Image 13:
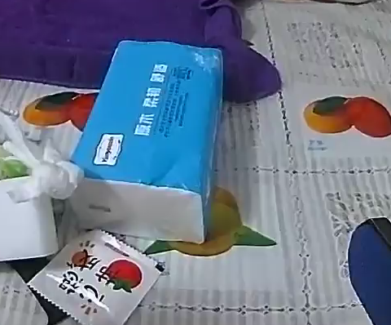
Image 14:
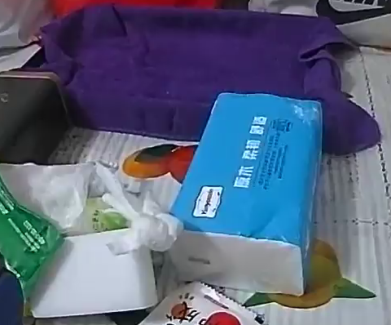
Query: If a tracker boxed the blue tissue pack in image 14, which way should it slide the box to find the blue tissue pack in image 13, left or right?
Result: left
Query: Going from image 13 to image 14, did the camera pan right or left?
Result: left
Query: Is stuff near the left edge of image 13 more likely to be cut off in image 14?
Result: no
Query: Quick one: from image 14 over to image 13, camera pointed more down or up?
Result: down
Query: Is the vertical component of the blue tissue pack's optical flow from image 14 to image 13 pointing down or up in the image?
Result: up
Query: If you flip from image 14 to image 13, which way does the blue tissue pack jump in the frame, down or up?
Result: up
